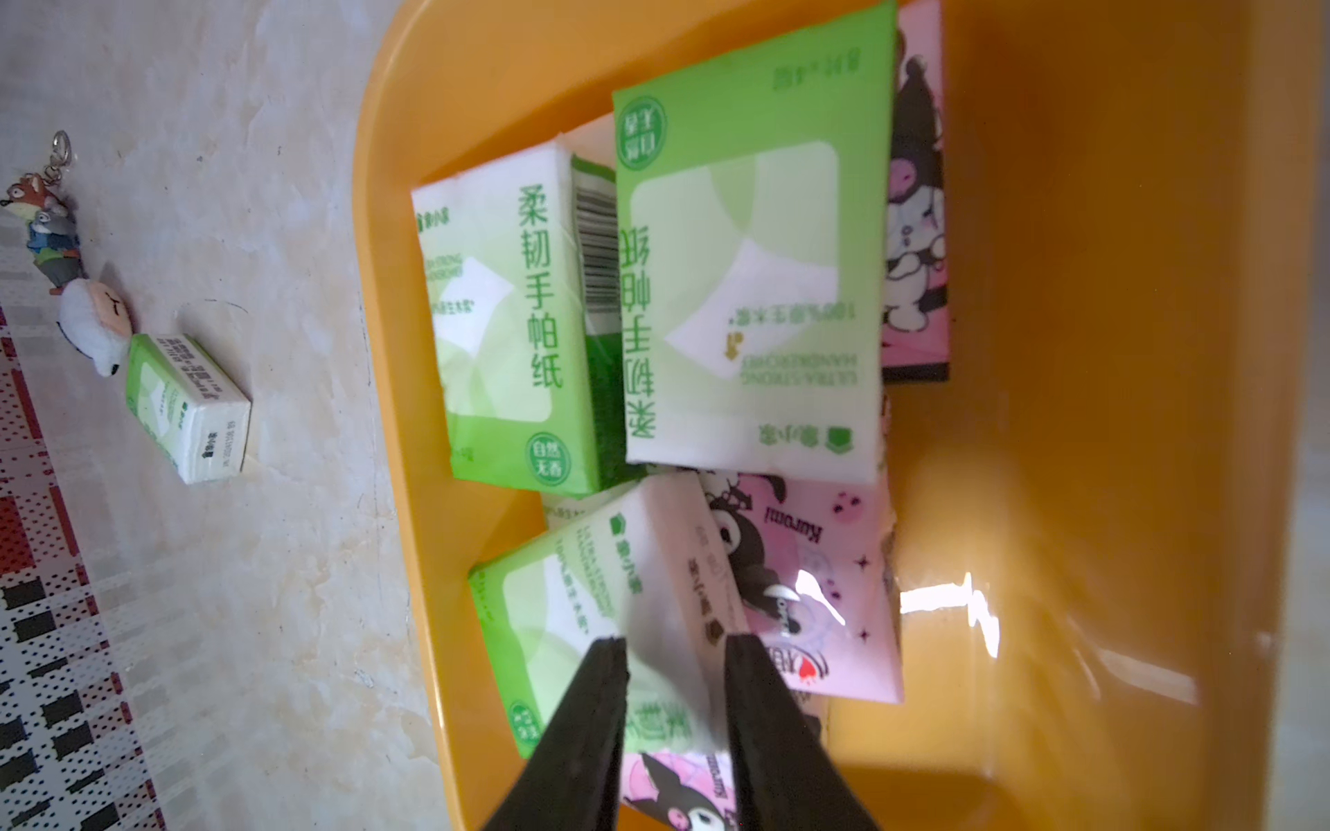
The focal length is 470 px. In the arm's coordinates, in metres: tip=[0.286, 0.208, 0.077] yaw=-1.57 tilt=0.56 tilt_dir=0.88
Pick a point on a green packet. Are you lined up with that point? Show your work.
Green packet: pixel (569, 611)
Where the gripper would land: (681, 655)
Gap right in the image ≈ -0.031 m
Gap up in the image ≈ 0.001 m
Image right, in the arm's axes = (cos(yaw), sin(yaw)) = (cos(-1.57), sin(-1.57)) = (0.001, -1.000)
Image up, in the arm's axes = (-sin(yaw), cos(yaw)) = (1.000, 0.001)
Move = gap right * image right + gap up * image up = -0.031 * (0.001, -1.000) + 0.001 * (1.000, 0.001) = (0.001, 0.031) m
Goal = tip + move = (0.286, 0.208) + (0.001, 0.031) = (0.287, 0.239) m
Length of the move = sqrt(0.001^2 + 0.031^2) = 0.031 m
Lined up (within 0.02 m)? 0.031 >= 0.02, so no
